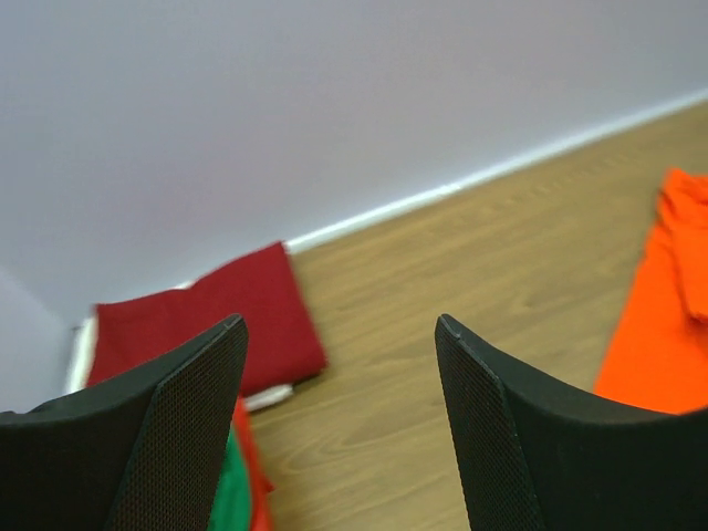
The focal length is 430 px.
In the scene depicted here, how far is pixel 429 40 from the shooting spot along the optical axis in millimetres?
535

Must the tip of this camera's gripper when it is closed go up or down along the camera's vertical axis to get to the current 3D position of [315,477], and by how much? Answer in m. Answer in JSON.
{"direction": "down", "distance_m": 0.175}

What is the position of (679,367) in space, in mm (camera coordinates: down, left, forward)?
(89, -296, 392)

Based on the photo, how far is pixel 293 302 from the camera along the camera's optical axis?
51.7 cm

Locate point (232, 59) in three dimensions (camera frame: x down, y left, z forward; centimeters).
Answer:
(-24.1, 14.1, 49.0)

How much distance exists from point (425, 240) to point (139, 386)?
537 millimetres

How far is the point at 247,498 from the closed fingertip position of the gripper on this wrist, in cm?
23.1

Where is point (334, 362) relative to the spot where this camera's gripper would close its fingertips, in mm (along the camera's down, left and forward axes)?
(85, 19, 343)

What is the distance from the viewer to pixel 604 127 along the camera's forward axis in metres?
0.685

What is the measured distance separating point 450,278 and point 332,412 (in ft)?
0.716

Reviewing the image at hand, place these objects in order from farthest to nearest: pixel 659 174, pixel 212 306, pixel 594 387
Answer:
pixel 659 174 > pixel 212 306 > pixel 594 387

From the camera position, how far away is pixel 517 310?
0.483 meters

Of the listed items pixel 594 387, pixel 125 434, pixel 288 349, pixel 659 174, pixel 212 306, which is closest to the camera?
pixel 125 434

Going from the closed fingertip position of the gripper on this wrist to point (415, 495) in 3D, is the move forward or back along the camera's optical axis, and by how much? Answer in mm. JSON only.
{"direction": "forward", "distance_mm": 222}

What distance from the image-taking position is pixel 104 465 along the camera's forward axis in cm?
6.8

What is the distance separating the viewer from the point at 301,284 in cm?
59.8

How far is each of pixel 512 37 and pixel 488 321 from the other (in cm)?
37.5

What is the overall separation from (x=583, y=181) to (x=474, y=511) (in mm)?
613

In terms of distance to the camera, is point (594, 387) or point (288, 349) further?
point (288, 349)

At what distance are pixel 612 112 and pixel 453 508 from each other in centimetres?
64.2

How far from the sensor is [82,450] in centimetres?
6.3

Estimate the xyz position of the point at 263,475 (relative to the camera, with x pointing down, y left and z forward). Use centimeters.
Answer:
(18.5, 8.4, 39.0)

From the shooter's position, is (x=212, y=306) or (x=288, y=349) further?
(x=212, y=306)

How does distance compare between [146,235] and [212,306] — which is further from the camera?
[146,235]

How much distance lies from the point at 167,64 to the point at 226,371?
1.529 feet

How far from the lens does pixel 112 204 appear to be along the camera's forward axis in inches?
22.08

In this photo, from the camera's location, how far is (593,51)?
0.604m
